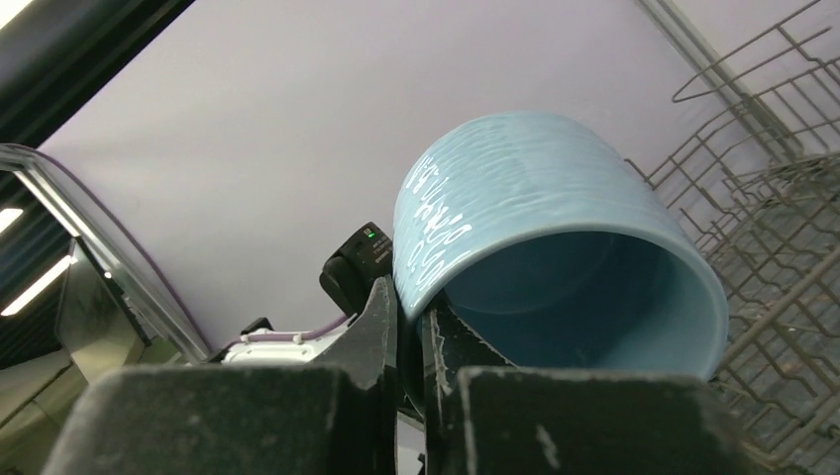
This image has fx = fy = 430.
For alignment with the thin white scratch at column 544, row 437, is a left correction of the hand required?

Nope.

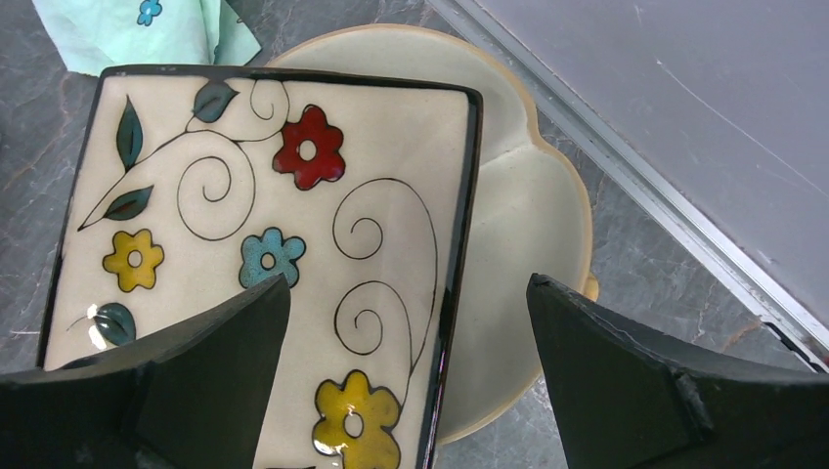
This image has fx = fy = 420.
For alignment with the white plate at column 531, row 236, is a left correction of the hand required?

Nope.

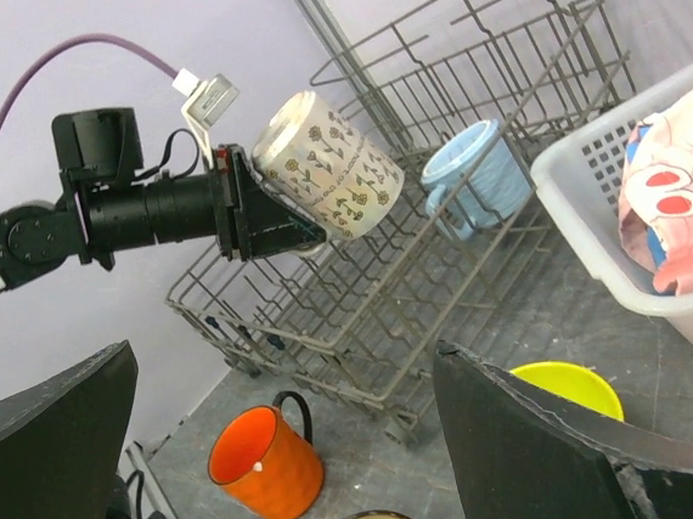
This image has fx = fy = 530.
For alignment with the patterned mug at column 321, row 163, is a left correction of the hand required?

Nope.

